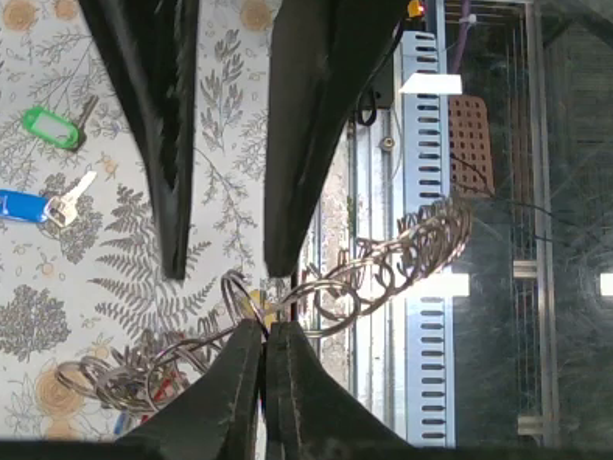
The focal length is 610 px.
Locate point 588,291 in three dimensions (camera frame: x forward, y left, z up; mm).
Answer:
(522, -239, -53)

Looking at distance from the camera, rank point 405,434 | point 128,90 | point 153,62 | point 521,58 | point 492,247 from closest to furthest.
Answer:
1. point 153,62
2. point 128,90
3. point 405,434
4. point 492,247
5. point 521,58

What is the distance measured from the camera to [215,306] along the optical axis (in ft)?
1.591

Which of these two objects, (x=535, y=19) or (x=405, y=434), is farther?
(x=535, y=19)

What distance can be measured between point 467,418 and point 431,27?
1.118 feet

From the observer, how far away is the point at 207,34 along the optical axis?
525mm

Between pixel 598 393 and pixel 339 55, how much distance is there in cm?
48.8

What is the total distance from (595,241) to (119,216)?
40.4 cm

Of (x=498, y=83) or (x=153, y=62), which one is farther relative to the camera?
(x=498, y=83)

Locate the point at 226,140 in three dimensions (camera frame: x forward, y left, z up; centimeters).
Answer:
(51.0, 6.8, 7.5)

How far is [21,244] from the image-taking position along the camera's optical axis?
0.475m

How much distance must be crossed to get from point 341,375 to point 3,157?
0.329 meters

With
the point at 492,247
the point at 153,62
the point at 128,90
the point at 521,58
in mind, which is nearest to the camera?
the point at 153,62

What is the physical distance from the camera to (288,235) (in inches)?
5.34

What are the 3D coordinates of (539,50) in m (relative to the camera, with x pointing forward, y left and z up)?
(0.559, -0.208, 0.161)

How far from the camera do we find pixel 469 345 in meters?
0.503

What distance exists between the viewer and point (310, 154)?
0.125 metres

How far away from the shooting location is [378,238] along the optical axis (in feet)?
1.680

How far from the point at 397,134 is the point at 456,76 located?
0.077 m

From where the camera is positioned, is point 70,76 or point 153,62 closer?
point 153,62

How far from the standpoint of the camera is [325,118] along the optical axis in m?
0.122

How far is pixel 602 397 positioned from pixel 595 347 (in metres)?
0.041

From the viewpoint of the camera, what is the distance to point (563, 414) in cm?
50.1
